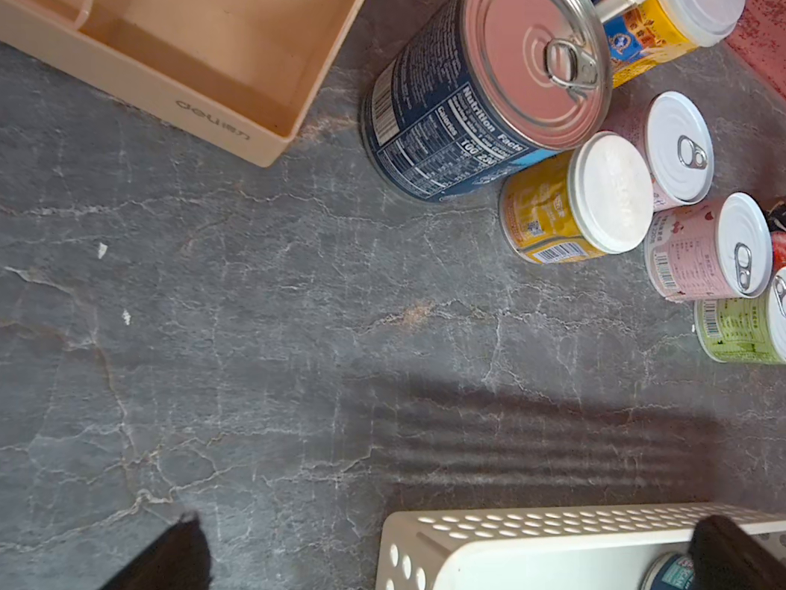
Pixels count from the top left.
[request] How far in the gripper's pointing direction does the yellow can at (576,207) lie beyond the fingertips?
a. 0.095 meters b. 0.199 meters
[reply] b.
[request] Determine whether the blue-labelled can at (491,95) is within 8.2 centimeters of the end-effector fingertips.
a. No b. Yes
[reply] a.
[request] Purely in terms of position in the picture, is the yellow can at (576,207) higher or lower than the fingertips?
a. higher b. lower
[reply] a.
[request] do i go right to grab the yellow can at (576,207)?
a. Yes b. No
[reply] a.
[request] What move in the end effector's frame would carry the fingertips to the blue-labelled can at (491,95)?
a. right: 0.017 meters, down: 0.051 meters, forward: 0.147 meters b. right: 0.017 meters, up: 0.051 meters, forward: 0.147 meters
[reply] b.
